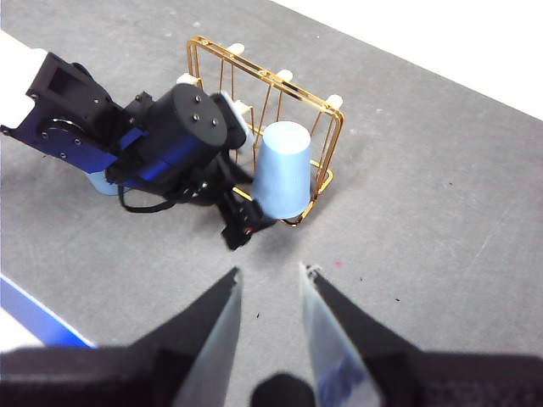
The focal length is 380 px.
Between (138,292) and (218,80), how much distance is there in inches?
16.18

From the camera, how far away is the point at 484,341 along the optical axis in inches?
19.10

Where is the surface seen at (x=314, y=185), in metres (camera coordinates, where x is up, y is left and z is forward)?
(0.027, -0.056, 0.595)

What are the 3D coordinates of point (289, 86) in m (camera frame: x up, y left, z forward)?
(0.138, -0.013, 0.453)

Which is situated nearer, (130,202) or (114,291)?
(114,291)

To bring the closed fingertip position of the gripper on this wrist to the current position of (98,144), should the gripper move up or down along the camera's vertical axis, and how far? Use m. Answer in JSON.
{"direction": "up", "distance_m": 0.072}

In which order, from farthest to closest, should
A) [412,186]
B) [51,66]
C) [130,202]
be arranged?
[412,186], [130,202], [51,66]

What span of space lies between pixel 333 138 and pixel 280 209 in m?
0.112

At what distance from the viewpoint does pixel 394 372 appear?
6.2cm

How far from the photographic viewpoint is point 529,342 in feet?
1.615

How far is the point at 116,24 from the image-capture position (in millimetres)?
755

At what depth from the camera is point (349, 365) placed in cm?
8.2

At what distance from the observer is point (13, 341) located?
419mm

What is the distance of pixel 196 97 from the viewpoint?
1.043 ft

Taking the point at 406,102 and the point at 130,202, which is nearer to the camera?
the point at 130,202

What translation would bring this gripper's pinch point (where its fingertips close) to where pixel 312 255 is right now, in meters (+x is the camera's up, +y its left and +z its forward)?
(-0.048, -0.047, 0.391)

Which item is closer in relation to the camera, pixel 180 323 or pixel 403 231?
pixel 180 323

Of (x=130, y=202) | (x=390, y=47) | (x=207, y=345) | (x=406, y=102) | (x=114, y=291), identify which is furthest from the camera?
(x=390, y=47)

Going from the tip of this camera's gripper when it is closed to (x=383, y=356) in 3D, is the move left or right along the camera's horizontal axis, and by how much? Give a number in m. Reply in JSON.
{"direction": "right", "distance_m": 0.018}

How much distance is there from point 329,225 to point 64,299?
0.351 meters

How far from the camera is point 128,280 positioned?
1.547ft

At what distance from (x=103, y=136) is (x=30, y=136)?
5.0 cm

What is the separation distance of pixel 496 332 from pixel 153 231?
0.467 m

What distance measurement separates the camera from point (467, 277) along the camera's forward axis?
535 mm

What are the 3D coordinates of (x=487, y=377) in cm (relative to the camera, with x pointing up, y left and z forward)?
(-2.5, -3.0, 5.5)

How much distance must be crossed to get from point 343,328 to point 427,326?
17.85 inches

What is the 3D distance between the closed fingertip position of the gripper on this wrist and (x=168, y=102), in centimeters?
21.1
